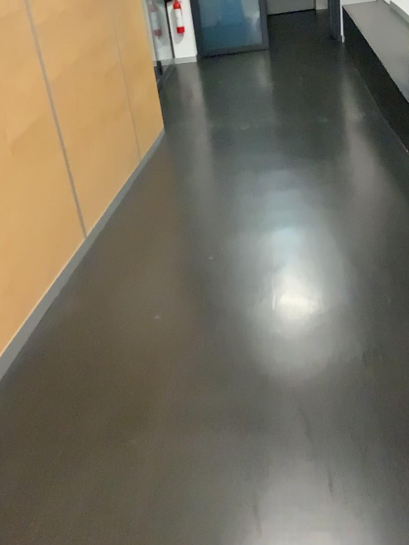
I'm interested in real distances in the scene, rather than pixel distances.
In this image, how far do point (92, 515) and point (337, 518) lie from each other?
2.22 ft

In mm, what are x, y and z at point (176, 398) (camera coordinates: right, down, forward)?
(-100, 444, 2388)

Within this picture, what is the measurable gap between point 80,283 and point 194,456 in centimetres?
150

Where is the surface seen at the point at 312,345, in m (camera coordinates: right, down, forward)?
(0.42, 0.28, 2.56)

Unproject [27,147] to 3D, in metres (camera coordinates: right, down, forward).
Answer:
(-0.82, -0.58, 3.04)

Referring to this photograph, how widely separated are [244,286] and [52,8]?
71.8 inches

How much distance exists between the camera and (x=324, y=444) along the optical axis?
2052 millimetres

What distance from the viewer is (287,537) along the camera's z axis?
5.74ft

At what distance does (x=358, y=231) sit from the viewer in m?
3.50

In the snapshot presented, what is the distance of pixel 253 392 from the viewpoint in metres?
2.35

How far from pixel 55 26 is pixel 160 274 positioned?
1460mm

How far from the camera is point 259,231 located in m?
3.68

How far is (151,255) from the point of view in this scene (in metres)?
3.58

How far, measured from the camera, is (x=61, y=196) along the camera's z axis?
347 cm

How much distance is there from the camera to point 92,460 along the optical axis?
2.14 m

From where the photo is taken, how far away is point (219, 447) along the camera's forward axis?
2113 millimetres

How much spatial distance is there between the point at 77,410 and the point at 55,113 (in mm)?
1725
